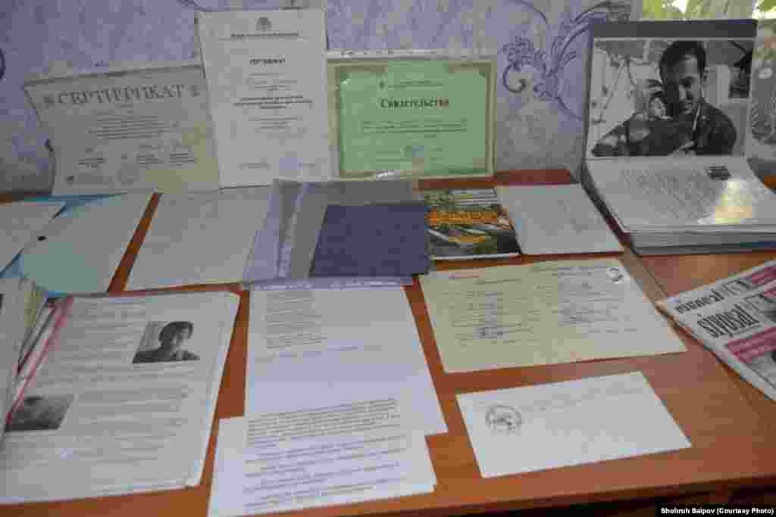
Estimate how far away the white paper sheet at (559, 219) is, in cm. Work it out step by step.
Opposite edges: (497, 188), (622, 249)
Real span ~ 22.9 cm
Span in the image = sqrt((622 - 497)**2 + (249 - 188)**2) = 139 px
Focal length ~ 640 px
Depth = focal length * real span / span in the image = 640 * 22.9 / 139 = 105.4 cm
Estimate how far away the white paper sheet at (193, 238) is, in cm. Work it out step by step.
Opposite edges: (142, 242), (278, 233)
Real span ~ 21.6 cm
Span in the image = sqrt((278 - 142)**2 + (242 - 233)**2) = 136 px
Depth = focal length * real span / span in the image = 640 * 21.6 / 136 = 101.6 cm
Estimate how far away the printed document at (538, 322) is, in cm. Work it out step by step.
Opposite edges: (430, 322), (652, 302)
Real span ~ 29.8 cm
Span in the image = sqrt((652 - 430)**2 + (322 - 302)**2) = 223 px
Depth = focal length * real span / span in the image = 640 * 29.8 / 223 = 85.5 cm
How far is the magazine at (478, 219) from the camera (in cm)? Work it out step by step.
Opposite edges: (426, 227), (514, 227)
Real span ~ 13.9 cm
Span in the image = 514 - 426 = 88 px
Depth = focal length * real span / span in the image = 640 * 13.9 / 88 = 101.1 cm
